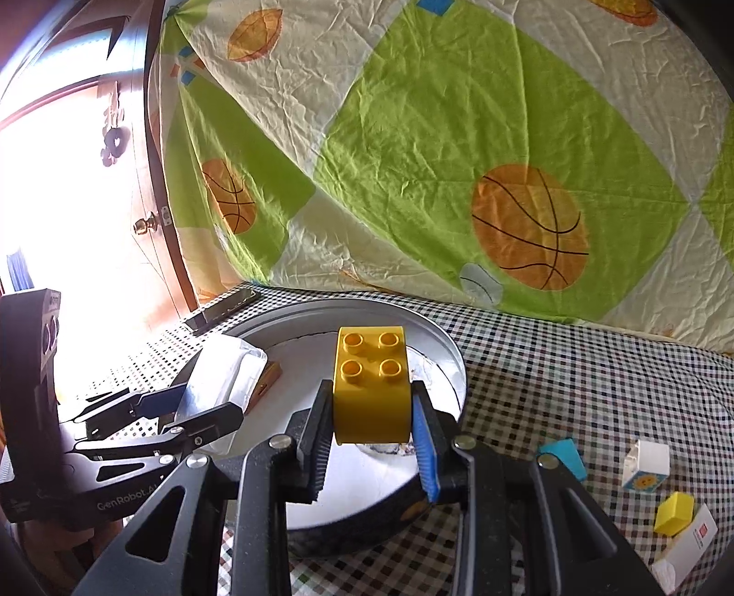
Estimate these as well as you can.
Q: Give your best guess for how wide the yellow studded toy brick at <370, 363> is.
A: The yellow studded toy brick at <370, 363> is roughly 3.1 cm across.
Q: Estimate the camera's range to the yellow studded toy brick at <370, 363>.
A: The yellow studded toy brick at <370, 363> appears at a camera distance of 11.9 cm.
